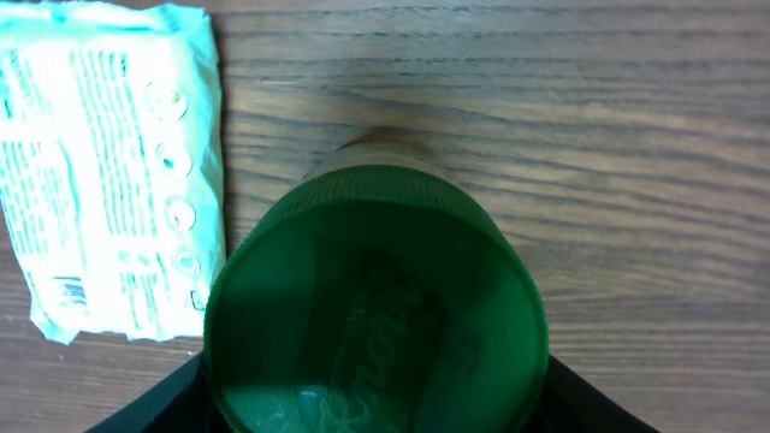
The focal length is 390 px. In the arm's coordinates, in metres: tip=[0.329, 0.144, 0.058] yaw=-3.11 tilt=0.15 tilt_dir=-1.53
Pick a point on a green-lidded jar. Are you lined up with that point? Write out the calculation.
Green-lidded jar: pixel (375, 336)
Spot straight below the gripper: (380, 357)
Gap right in the picture ≈ -0.001 m
Gap up in the picture ≈ 0.019 m
Picture right, in the arm's axes = (cos(yaw), sin(yaw)) = (cos(-3.11), sin(-3.11)) = (-1.000, -0.032)
Picture up, in the arm's axes = (-sin(yaw), cos(yaw)) = (0.032, -1.000)
Move = gap right × picture right + gap up × picture up = -0.001 × (-1.000, -0.032) + 0.019 × (0.032, -1.000) = (0.002, -0.019) m
Goal = tip + move = (0.329, 0.144) + (0.002, -0.019) = (0.331, 0.125) m
Length of the move = √(0.002² + (-0.019)²) = 0.019 m
Lined up (within 0.02 m)? 0.019 < 0.02, so yes
